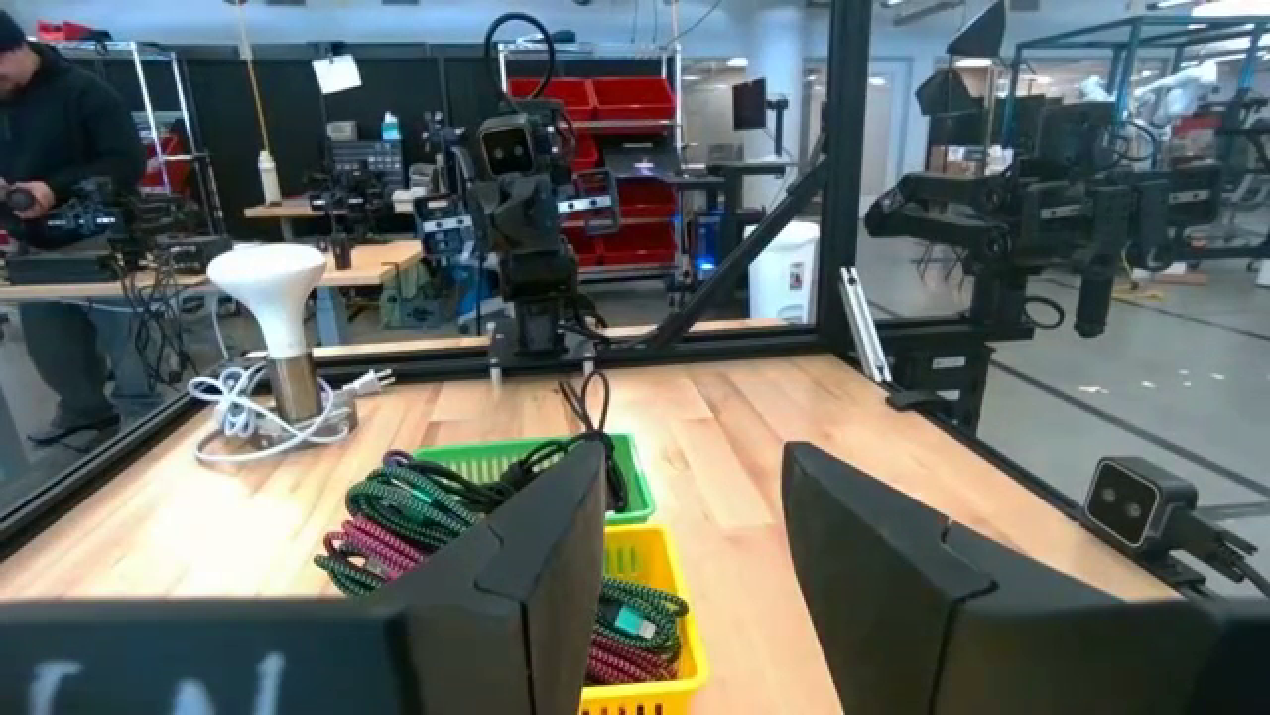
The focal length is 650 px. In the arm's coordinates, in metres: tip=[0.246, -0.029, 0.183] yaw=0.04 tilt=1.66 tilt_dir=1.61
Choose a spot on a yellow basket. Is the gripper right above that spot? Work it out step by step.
Yellow basket: at (641, 559)
Spot straight below the gripper: below the picture
Error right in the picture ≈ -0.012 m
Error up in the picture ≈ 0.205 m
Picture right, in the arm's axes = (cos(yaw), sin(yaw)) = (cos(0.04), sin(0.04)) = (0.999, 0.040)
Picture up, in the arm's axes = (-sin(yaw), cos(yaw)) = (-0.040, 0.999)
Move = error right × picture right + error up × picture up = -0.012 × (0.999, 0.040) + 0.205 × (-0.040, 0.999) = (-0.020, 0.204) m
Target = tip + move = (0.246, -0.029) + (-0.020, 0.204) = (0.226, 0.175) m
Distance to move = √((-0.020)² + 0.204²) = 0.205 m
Lined up (within 0.02 m)? 0.205 ≥ 0.02, so no
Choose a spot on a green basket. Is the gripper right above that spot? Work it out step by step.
Green basket: at (479, 459)
Spot straight below the gripper: below the picture
Error right in the picture ≈ -0.125 m
Error up in the picture ≈ 0.314 m
Picture right, in the arm's axes = (cos(yaw), sin(yaw)) = (cos(0.04), sin(0.04)) = (0.999, 0.040)
Picture up, in the arm's axes = (-sin(yaw), cos(yaw)) = (-0.040, 0.999)
Move = error right × picture right + error up × picture up = -0.125 × (0.999, 0.040) + 0.314 × (-0.040, 0.999) = (-0.137, 0.309) m
Target = tip + move = (0.246, -0.029) + (-0.137, 0.309) = (0.109, 0.280) m
Distance to move = √((-0.137)² + 0.309²) = 0.338 m
Lined up (within 0.02 m)? 0.338 ≥ 0.02, so no
